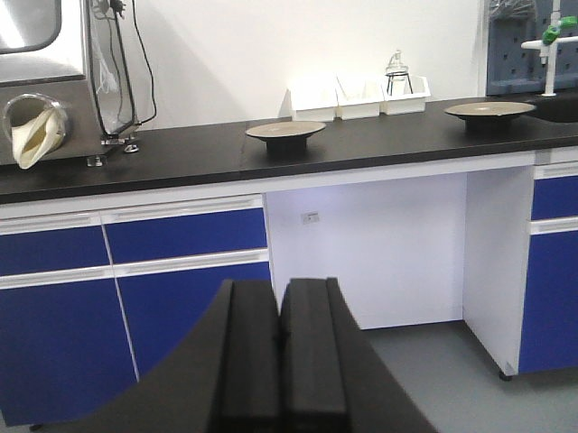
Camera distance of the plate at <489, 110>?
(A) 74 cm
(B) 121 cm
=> B
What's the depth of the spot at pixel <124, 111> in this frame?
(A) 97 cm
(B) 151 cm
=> B
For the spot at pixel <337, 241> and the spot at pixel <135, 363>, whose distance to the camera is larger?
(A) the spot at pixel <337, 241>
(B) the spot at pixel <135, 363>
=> A
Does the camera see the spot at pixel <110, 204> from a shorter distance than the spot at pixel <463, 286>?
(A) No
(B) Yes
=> B
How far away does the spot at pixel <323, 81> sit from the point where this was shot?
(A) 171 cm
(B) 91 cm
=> A
